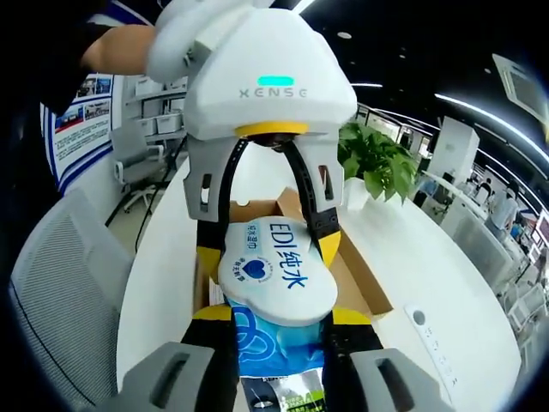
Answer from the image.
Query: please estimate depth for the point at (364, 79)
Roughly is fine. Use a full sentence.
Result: From where the picture was taken, the point at (364, 79) is about 351 cm away.
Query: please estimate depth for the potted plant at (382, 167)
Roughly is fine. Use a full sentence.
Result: From where the picture was taken, the potted plant at (382, 167) is about 48 cm away.
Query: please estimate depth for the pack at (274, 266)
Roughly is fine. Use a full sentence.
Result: From where the picture was taken, the pack at (274, 266) is about 11 cm away.
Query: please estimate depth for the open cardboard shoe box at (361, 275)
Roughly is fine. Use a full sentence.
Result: From where the picture was taken, the open cardboard shoe box at (361, 275) is about 33 cm away.
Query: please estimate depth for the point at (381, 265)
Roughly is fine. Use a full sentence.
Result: From where the picture was taken, the point at (381, 265) is about 41 cm away.
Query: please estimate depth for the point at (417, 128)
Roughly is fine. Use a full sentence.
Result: From where the picture was taken, the point at (417, 128) is about 404 cm away.
